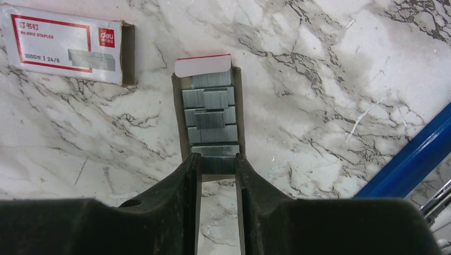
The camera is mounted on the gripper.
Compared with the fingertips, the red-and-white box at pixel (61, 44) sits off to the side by 0.092 metres to the left.
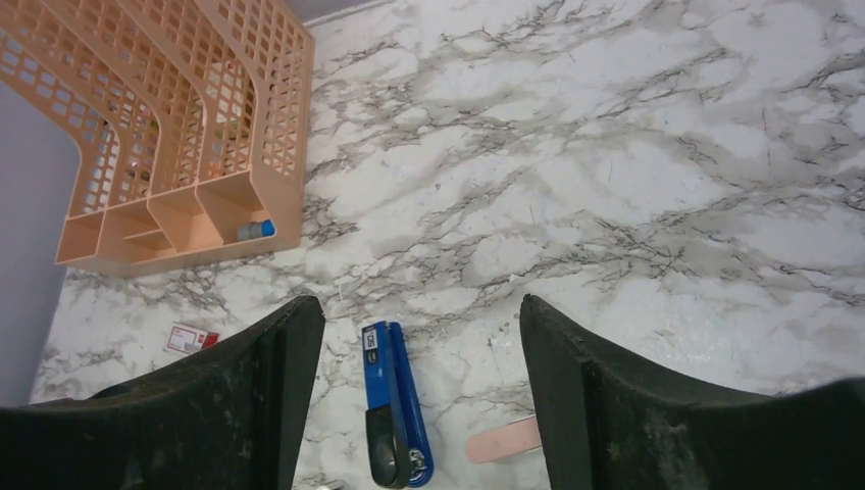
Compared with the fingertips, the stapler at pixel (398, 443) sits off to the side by 0.025 metres to the left.
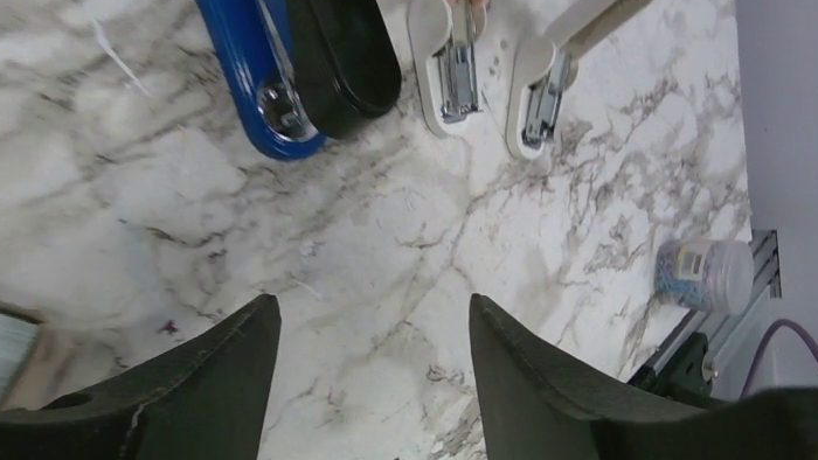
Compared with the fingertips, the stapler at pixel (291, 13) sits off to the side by 0.023 metres to the left.
